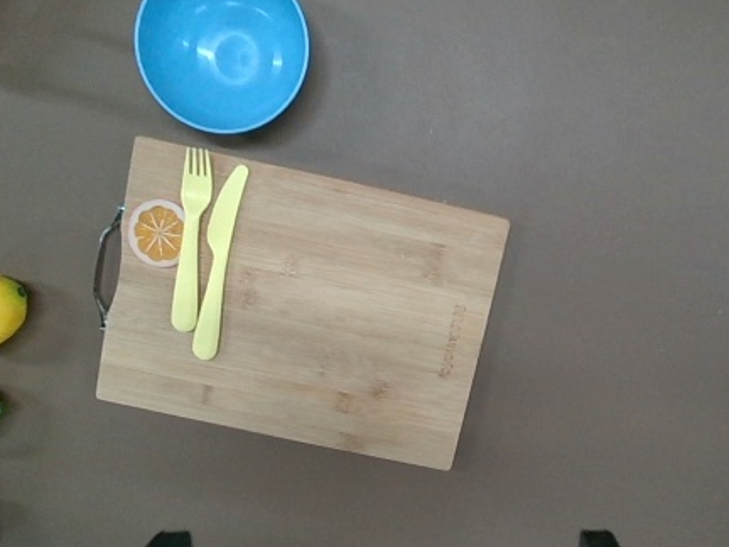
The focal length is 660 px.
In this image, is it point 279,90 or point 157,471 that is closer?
point 279,90

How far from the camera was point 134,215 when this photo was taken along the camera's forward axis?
58.8cm

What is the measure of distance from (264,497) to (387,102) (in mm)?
383

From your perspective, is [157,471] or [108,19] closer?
[108,19]

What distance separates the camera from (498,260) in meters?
0.572

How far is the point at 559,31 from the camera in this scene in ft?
1.835

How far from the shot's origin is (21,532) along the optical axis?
25.46 inches

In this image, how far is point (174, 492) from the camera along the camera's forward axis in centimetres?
63.2

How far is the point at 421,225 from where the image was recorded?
22.55 inches

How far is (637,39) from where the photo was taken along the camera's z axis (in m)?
0.555

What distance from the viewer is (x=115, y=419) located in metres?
0.627

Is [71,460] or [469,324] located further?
[71,460]

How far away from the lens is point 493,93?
569 mm

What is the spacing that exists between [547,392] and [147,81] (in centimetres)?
43.3

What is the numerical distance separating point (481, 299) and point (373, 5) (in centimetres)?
27.0

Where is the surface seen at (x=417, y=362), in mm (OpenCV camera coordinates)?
(49, 80, 588)

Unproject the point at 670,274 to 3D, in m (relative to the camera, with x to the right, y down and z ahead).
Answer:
(0.282, 0.001, 0.576)

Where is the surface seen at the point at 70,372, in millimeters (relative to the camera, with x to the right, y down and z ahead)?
(-269, 91, 624)

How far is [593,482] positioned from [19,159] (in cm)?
60.0

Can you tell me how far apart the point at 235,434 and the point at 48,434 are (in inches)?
6.86

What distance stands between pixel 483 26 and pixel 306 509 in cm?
47.0
